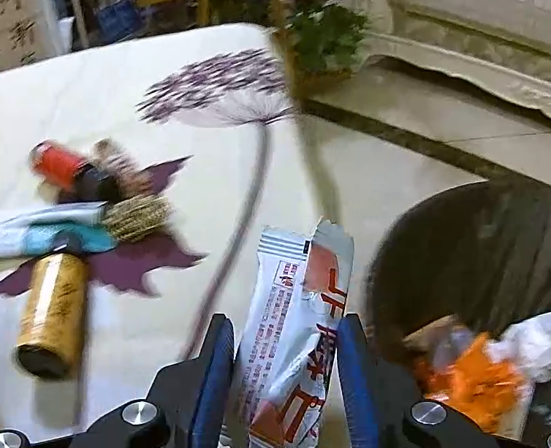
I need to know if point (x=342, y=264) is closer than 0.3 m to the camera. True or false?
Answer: True.
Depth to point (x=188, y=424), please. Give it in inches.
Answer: 3.1 in.
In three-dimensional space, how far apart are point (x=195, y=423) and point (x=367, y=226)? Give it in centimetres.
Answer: 104.1 cm.
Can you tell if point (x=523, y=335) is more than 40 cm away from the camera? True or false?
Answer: False.
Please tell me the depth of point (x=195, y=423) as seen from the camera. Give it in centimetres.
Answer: 7.9 cm.
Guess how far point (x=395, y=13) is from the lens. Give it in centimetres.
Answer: 143.6 cm.
